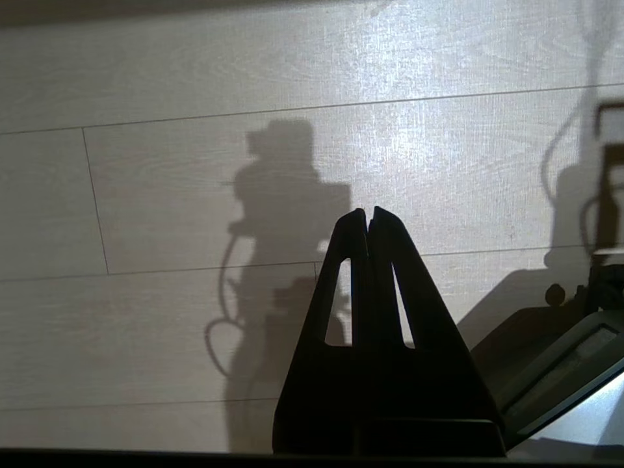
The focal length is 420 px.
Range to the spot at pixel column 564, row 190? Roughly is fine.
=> Somewhere near 20 in.
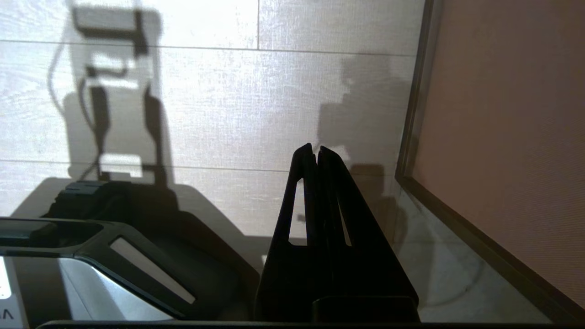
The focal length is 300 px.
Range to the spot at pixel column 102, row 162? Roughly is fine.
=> Somewhere near 20 in.
